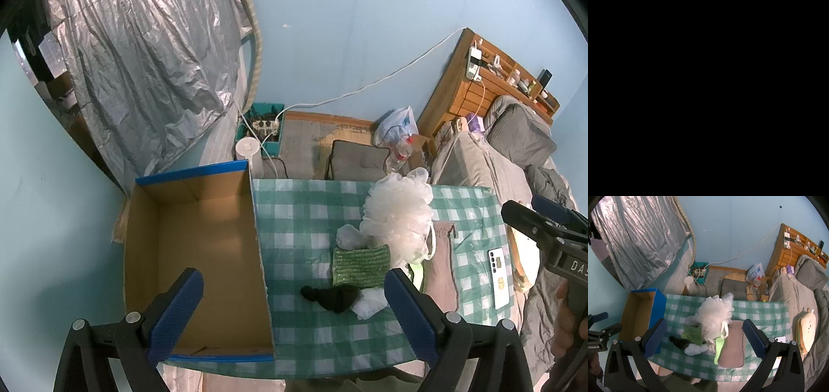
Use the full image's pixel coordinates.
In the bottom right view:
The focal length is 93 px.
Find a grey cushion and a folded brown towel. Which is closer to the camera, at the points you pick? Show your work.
Grey cushion: pixel (734, 287), depth ≈ 99.3 cm
Folded brown towel: pixel (733, 346), depth ≈ 29.9 cm
Compare the depths: 29.9 < 99.3
Answer: folded brown towel
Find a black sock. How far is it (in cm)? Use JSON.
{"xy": [679, 342], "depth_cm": 33.4}
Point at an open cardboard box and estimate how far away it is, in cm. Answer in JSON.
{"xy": [638, 310], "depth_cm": 48.0}
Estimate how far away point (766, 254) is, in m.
0.990
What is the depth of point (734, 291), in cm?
97.6
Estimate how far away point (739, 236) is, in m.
0.922
